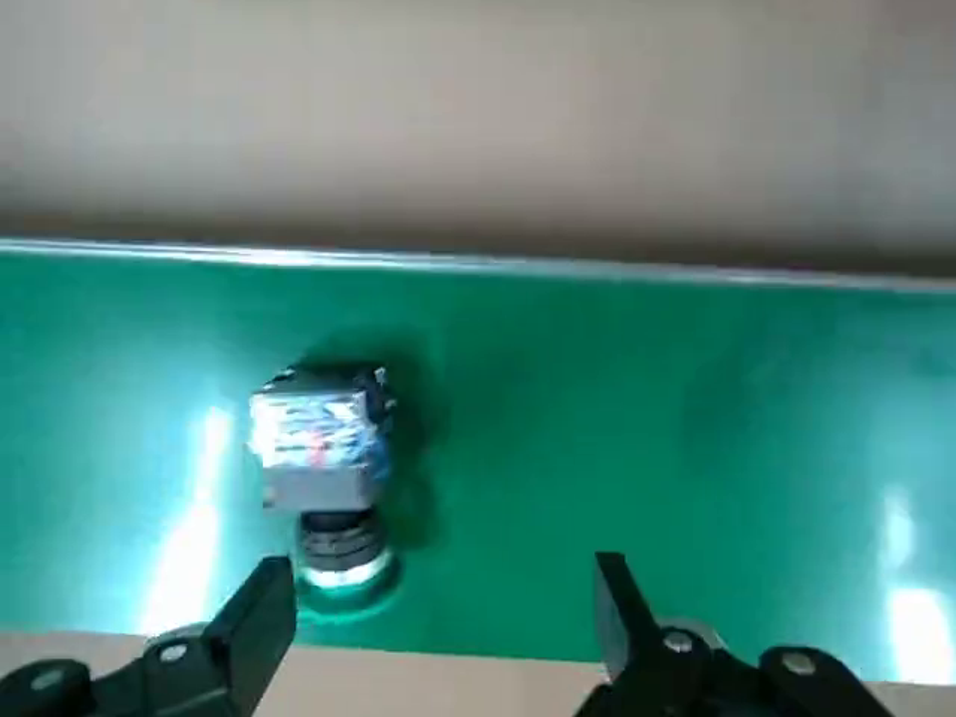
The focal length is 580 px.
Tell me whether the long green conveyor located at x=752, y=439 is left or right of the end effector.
right
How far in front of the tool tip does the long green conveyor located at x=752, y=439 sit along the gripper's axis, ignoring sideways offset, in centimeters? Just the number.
4.3
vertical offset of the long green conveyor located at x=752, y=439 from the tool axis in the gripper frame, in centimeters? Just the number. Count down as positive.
-2.3
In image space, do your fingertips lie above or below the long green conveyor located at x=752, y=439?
below
